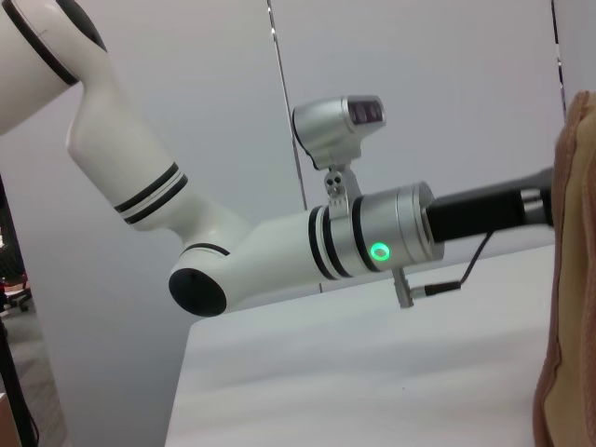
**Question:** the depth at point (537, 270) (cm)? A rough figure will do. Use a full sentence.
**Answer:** The distance from the camera to point (537, 270) is 75 centimeters.

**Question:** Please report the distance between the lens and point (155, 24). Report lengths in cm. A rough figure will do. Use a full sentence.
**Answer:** Point (155, 24) appears at a camera distance of 76 centimeters.

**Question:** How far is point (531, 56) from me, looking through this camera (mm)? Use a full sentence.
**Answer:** The camera is separated from point (531, 56) by 810 millimeters.

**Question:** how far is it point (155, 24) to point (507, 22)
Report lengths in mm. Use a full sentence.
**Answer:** From point (155, 24) to point (507, 22) it is 486 millimeters.

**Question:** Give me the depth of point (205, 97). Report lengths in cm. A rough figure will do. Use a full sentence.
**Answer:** The depth of point (205, 97) is 78 centimeters.

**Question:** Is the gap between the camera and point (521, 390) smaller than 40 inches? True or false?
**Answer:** true

